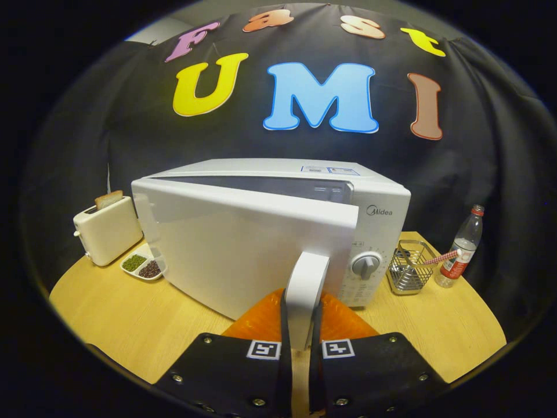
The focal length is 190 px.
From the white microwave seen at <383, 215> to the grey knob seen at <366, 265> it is 7.6 centimeters.
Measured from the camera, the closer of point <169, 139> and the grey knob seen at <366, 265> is the grey knob seen at <366, 265>.
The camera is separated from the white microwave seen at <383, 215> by 18.5 centimeters.
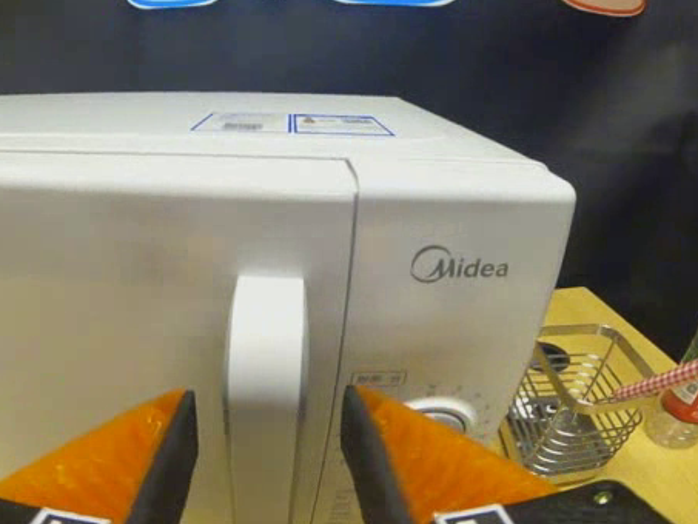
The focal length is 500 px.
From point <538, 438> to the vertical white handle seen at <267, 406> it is 23.6 centimeters.
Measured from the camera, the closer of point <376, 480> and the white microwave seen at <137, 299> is point <376, 480>.
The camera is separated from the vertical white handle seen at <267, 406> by 12.5 centimeters.
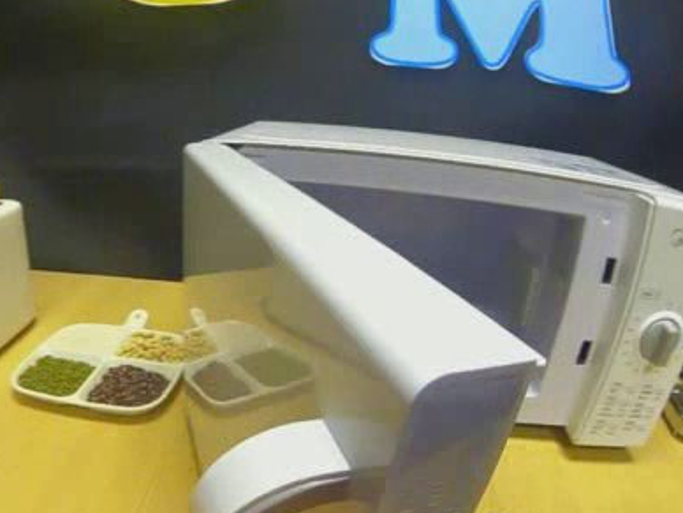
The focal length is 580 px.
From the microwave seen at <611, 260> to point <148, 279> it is 62.5 centimeters.
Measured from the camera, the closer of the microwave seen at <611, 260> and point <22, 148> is the microwave seen at <611, 260>.
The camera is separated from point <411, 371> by 10.1 centimeters.
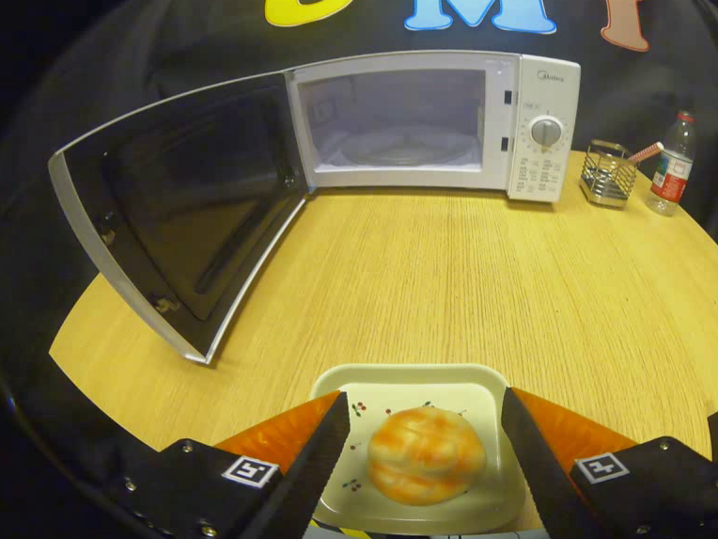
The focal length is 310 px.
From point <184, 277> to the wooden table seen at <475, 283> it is 27.7 centimeters.
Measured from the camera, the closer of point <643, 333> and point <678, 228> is point <643, 333>.
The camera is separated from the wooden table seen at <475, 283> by 29.2 centimeters.
